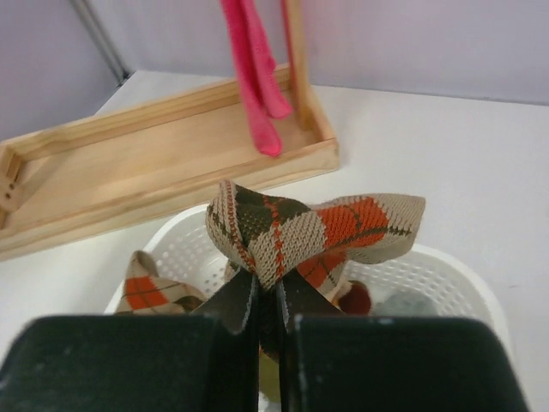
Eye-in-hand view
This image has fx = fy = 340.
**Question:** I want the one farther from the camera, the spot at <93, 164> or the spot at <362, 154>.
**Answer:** spot at <93, 164>

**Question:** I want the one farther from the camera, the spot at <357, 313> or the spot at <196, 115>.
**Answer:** spot at <196, 115>

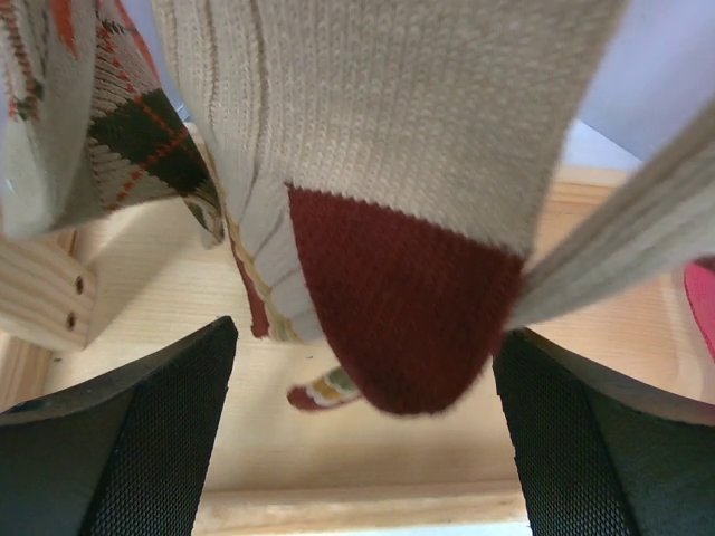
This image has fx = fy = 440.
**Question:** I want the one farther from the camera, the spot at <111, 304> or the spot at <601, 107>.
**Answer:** spot at <601, 107>

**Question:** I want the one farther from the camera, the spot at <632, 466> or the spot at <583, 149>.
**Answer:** spot at <583, 149>

